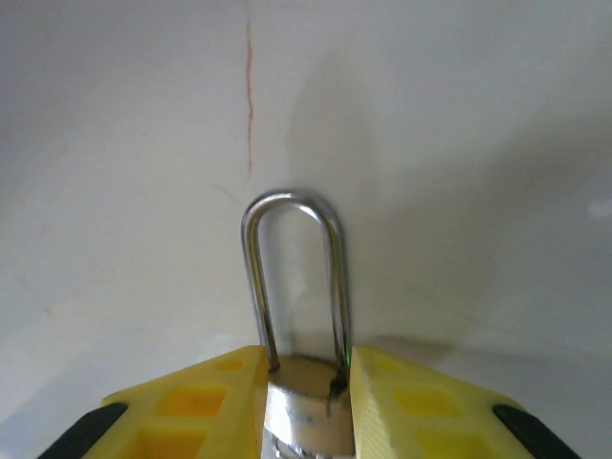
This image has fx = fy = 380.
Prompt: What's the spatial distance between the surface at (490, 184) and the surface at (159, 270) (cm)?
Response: 9.6cm

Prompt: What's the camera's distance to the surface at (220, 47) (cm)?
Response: 8.0cm

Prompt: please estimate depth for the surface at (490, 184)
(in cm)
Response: 7.4cm

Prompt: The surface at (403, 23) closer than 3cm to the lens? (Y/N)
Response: N

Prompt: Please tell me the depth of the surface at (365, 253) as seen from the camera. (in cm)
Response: 9.1cm

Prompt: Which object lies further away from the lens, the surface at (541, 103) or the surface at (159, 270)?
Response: the surface at (159, 270)

